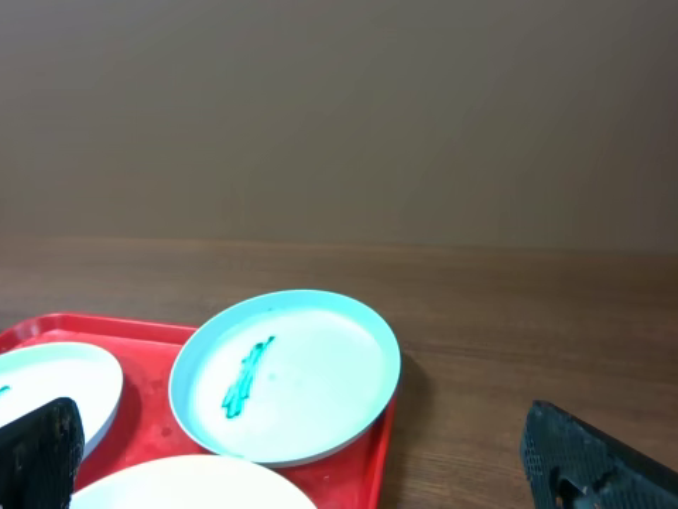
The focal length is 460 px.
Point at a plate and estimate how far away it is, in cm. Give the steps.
Location: (286, 369)
Edge pixels: (170, 378), (397, 378)
Apparent size = 397 - 170 = 227 px
Real size ≈ 18.0 cm
Distance from the camera = focal length · real size / apparent size = 460 · 18.0 / 227 = 36.5 cm
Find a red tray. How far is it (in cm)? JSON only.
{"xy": [339, 481], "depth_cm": 29.6}
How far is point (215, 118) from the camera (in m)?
0.629
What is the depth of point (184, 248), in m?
0.687
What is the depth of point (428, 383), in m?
0.374
